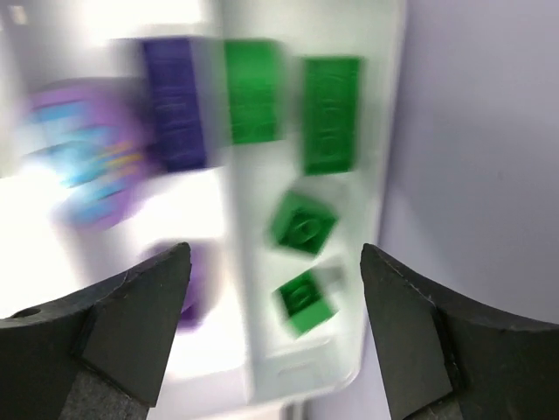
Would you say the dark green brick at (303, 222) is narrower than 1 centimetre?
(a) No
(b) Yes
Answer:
(a) No
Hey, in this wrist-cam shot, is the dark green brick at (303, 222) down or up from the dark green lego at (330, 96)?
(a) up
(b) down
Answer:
(b) down
